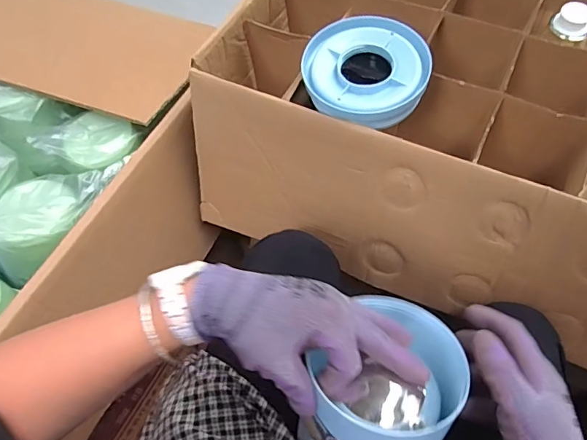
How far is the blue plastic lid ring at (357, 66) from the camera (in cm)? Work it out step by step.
Opposite edges: (300, 70), (432, 70)
Physical size ≈ 14.6 cm
Apparent size = 432 − 300 = 132 px
Focal length ≈ 460 px
Distance from the camera = focal length × physical size ÷ apparent size = 460 × 14.6 ÷ 132 = 50.9 cm
